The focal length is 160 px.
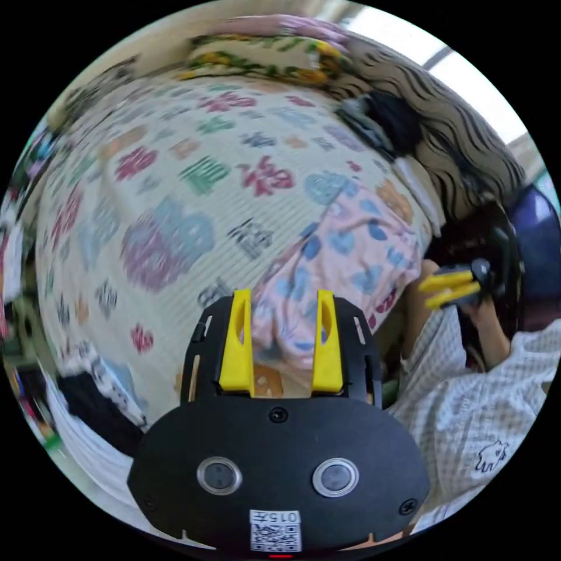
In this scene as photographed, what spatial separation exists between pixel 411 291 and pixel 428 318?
0.095m

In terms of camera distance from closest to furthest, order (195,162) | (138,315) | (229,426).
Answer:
(229,426)
(138,315)
(195,162)

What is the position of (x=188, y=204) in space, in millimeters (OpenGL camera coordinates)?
(-183, 158, -262)

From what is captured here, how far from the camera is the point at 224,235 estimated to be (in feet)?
0.893

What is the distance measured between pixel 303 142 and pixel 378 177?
26.4 centimetres

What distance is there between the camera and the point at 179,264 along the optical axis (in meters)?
0.248

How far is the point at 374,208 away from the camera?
1.212 feet

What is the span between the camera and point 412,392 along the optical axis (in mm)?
275

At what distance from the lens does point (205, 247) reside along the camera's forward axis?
262mm

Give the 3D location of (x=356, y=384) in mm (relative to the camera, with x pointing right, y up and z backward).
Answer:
(32, -42, -60)

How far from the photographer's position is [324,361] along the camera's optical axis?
7.0 centimetres

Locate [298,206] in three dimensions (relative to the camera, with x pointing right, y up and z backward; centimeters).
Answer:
(3.1, 16.5, -31.4)

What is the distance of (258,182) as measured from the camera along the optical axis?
0.300 m

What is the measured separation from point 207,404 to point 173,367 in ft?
0.841

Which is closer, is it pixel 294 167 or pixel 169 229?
pixel 169 229

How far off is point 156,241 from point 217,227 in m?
0.118

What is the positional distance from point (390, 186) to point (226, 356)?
637 mm

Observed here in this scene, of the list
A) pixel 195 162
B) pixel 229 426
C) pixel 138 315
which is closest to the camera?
pixel 229 426

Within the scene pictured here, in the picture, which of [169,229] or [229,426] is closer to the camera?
[229,426]

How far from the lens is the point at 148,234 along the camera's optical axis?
0.237 meters

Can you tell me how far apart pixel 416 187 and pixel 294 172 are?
1.754ft

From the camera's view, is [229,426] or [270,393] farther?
[270,393]

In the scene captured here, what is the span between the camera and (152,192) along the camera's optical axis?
24.5 cm
